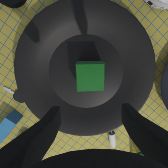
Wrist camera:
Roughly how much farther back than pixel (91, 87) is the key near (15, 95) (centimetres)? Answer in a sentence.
It's 5.4 cm deeper.
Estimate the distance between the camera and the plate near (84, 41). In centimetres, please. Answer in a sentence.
I'd say 23.1 cm.
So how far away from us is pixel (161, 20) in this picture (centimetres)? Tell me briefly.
About 22.4 cm.
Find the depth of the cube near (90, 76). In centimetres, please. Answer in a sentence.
It's roughly 20.2 cm from the lens.
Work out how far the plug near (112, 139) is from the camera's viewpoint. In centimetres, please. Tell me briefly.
About 27.2 cm from the camera.
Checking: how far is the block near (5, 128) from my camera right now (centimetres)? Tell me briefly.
24.8 cm or so.
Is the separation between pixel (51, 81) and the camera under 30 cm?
yes
